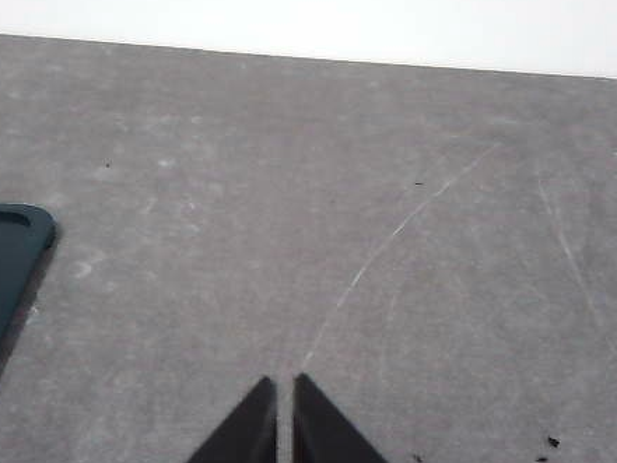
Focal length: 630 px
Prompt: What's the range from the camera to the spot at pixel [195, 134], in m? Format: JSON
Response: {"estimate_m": 0.504}

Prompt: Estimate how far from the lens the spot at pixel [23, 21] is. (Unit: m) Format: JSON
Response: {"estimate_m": 0.657}

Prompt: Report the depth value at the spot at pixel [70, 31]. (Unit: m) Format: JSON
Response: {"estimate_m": 0.666}

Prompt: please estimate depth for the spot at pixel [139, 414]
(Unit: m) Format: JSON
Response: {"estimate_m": 0.260}

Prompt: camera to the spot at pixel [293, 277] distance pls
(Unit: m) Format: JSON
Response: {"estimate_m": 0.355}

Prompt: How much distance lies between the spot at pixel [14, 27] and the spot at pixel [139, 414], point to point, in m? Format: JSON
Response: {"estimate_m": 0.549}

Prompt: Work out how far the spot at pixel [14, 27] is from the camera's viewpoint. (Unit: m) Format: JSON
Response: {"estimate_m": 0.659}

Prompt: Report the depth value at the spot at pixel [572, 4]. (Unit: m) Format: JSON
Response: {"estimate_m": 0.689}

